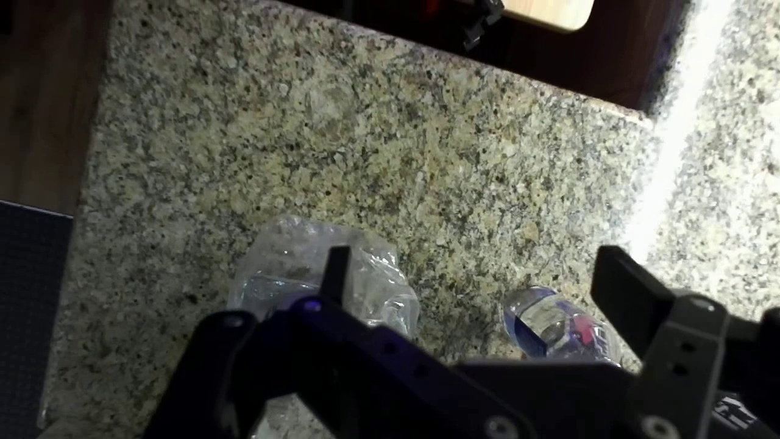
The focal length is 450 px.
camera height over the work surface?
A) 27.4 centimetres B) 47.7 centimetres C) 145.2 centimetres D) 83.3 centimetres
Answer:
B
